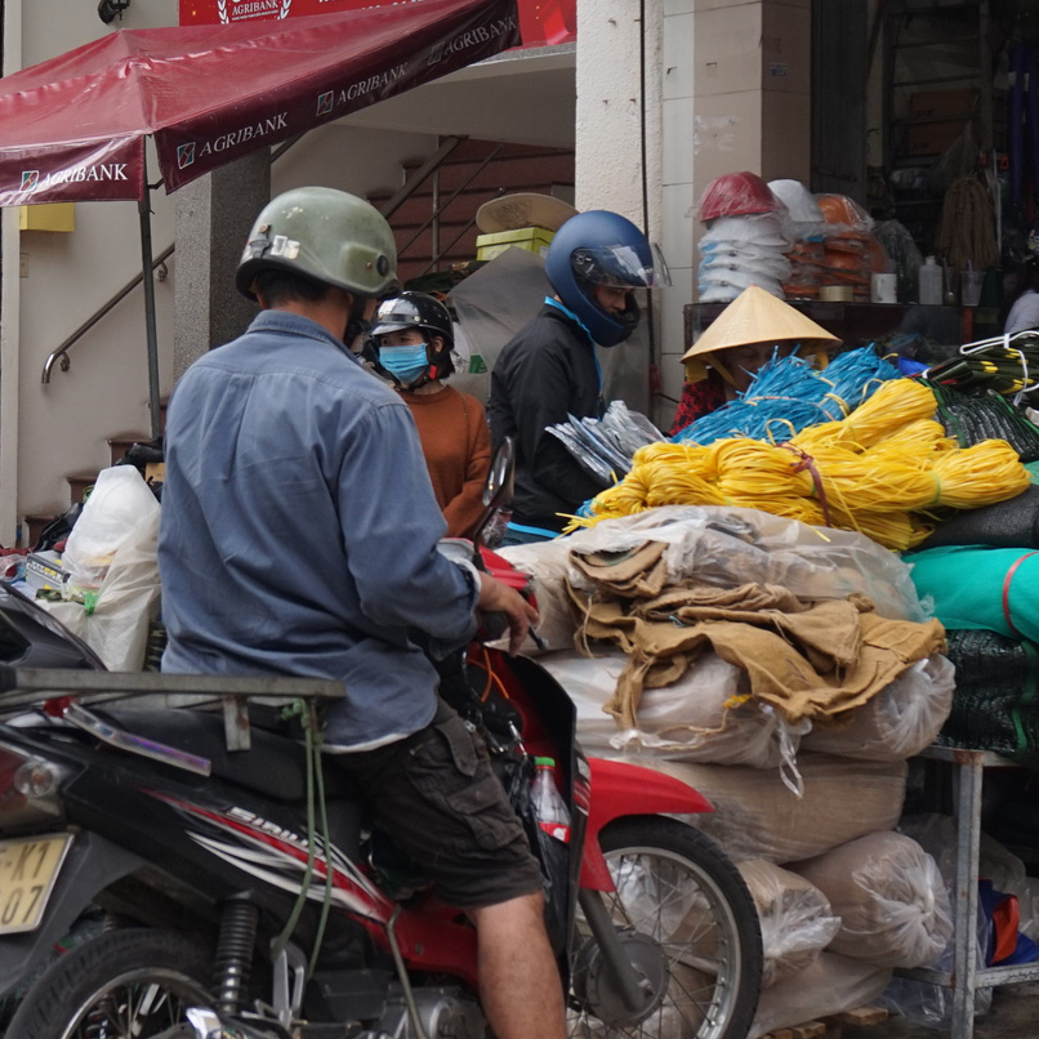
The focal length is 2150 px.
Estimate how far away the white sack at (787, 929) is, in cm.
471.1
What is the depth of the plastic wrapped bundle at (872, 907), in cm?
487.9
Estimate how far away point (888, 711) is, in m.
4.79
